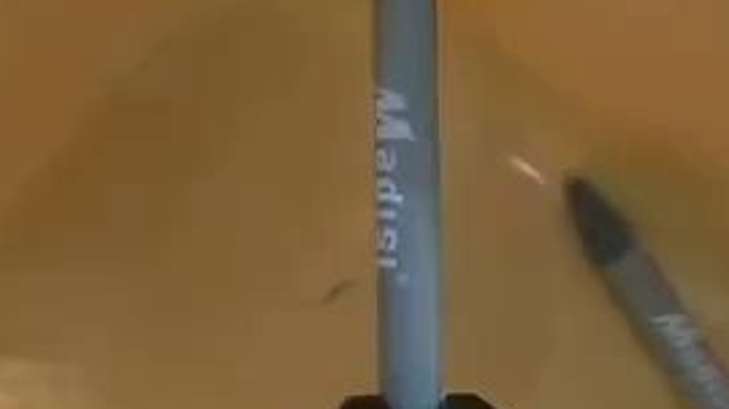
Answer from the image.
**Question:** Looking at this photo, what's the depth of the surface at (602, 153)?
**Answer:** It's 6.3 in away.

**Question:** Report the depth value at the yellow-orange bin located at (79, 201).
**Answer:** It's roughly 5.8 in from the lens.

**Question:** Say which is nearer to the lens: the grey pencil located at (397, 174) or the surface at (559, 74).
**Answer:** Looks like the grey pencil located at (397, 174).

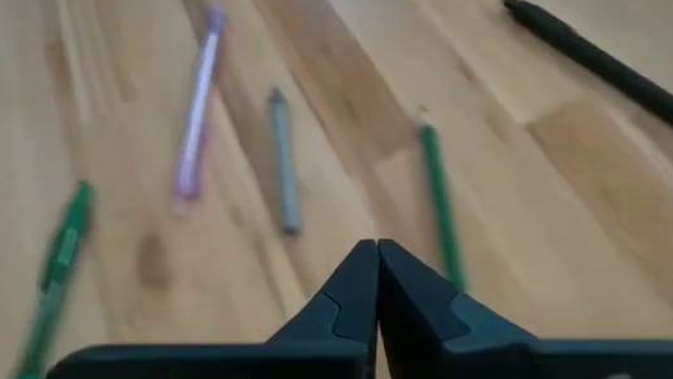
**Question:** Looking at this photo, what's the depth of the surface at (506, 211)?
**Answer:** It's 7.4 in away.

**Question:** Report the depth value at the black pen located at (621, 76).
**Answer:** It's roughly 7.9 in from the lens.

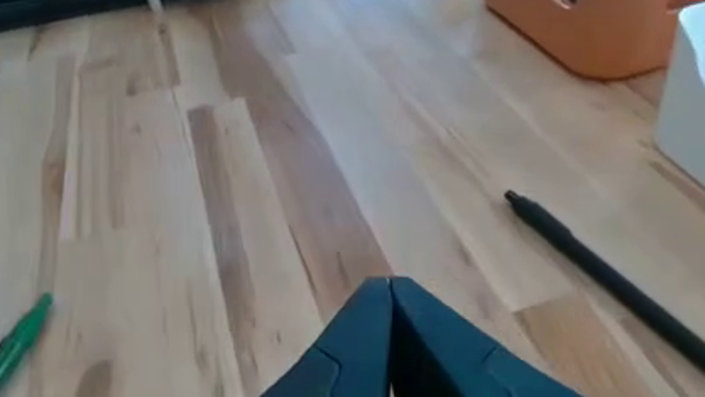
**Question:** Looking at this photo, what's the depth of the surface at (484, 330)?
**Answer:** It's 10.2 in away.

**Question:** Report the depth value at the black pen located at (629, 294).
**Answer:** It's roughly 10.4 in from the lens.

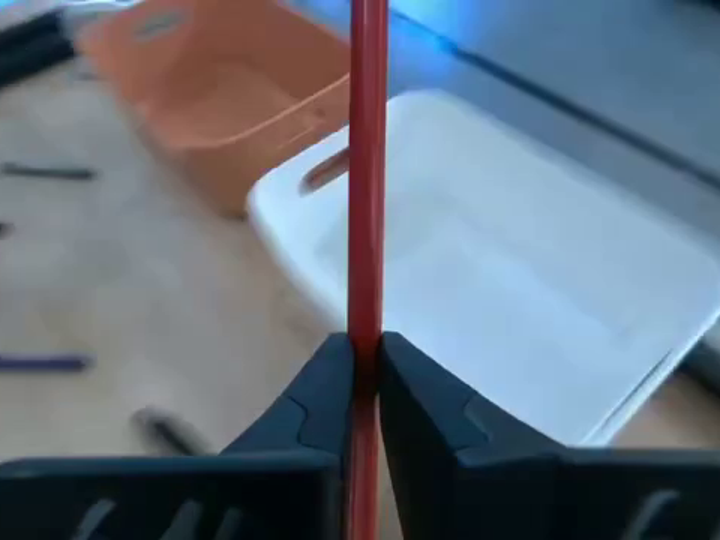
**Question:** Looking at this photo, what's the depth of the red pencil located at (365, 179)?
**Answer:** It's 3.8 in away.

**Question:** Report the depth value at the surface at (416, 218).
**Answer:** It's roughly 13.3 in from the lens.

